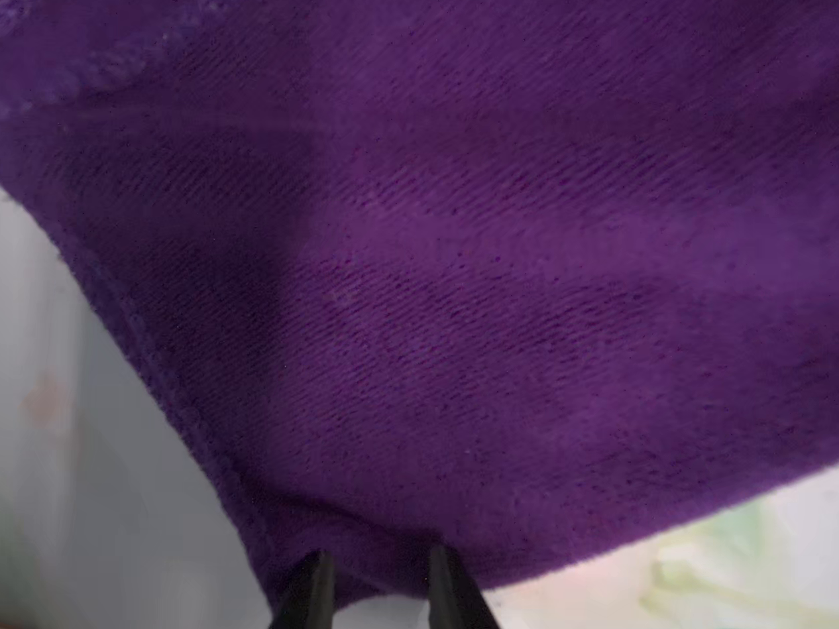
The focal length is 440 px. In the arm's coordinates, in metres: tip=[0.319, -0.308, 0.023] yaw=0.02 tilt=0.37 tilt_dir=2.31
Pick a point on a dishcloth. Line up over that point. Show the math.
Dishcloth: at (517, 221)
Spot straight below the gripper: (388, 533)
Error right in the image ≈ 0.024 m
Error up in the image ≈ 0.064 m
Image right, in the arm's axes = (cos(yaw), sin(yaw)) = (cos(0.02), sin(0.02)) = (1.000, 0.020)
Image up, in the arm's axes = (-sin(yaw), cos(yaw)) = (-0.020, 1.000)
Move = error right × image right + error up × image up = 0.024 × (1.000, 0.020) + 0.064 × (-0.020, 1.000) = (0.023, 0.064) m
Target = tip + move = (0.319, -0.308) + (0.023, 0.064) = (0.342, -0.244) m
Distance to move = √(0.023² + 0.064²) = 0.068 m
Lined up before the move (within 0.02 m)? 0.068 ≥ 0.02, so no
